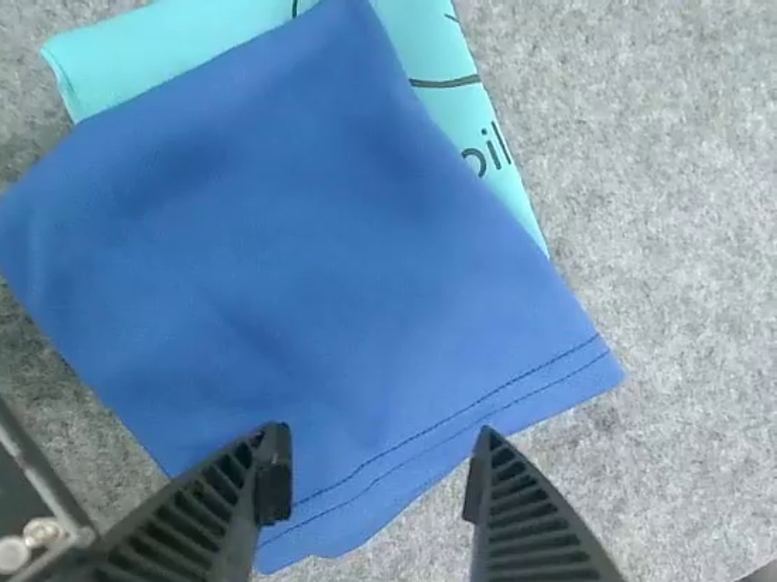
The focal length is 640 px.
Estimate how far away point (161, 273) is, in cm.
20.0
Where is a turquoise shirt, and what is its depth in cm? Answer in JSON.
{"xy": [154, 51], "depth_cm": 21.4}
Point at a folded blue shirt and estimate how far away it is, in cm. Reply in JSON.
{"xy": [284, 281], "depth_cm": 20.7}
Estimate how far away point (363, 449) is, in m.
0.215
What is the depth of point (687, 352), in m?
0.301
